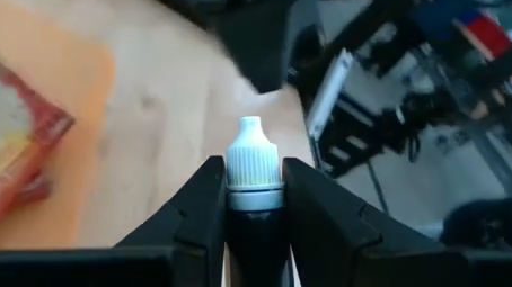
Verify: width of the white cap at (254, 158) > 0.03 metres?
No
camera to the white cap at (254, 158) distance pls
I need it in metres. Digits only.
0.102
